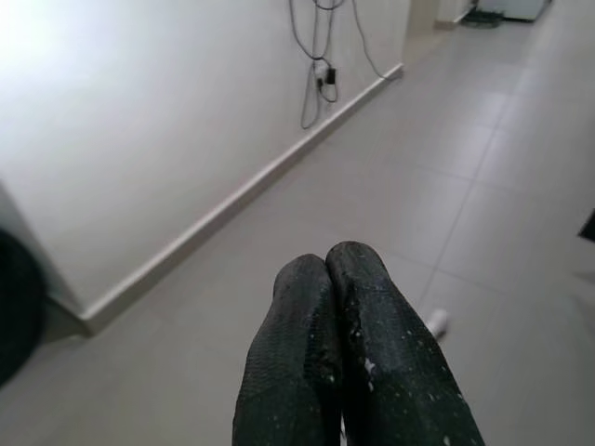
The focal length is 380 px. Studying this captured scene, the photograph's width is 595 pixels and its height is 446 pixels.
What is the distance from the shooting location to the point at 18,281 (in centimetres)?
82.3

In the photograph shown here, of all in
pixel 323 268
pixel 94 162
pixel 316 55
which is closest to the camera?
pixel 323 268

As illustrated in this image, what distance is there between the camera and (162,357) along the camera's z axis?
90.6 cm

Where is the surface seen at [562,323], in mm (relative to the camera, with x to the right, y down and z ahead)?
(636, 254, 909)

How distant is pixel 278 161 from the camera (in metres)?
1.431

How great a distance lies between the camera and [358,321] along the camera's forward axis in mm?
67

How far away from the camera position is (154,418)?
2.676ft

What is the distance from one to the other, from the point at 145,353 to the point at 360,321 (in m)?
0.979

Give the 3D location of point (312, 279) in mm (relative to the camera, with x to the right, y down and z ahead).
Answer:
(3, 13, 78)

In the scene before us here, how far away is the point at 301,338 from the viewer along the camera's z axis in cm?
6.3

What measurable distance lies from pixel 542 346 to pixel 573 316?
5.05 inches

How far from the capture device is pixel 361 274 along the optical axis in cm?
7.8

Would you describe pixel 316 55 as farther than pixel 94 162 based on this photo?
Yes

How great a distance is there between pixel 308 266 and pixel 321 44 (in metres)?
1.484

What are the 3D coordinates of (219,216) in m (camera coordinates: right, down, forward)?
(-0.250, -0.006, 1.232)

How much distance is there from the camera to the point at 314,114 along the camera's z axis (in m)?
1.552

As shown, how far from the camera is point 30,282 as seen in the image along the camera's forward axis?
2.767 ft

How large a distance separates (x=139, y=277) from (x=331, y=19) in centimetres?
112.2

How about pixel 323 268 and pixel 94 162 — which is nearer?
pixel 323 268

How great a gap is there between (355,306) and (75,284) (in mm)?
985

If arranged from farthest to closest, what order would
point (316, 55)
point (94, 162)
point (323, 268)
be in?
point (316, 55)
point (94, 162)
point (323, 268)

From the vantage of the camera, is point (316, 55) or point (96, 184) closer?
point (96, 184)

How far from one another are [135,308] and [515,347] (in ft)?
3.105
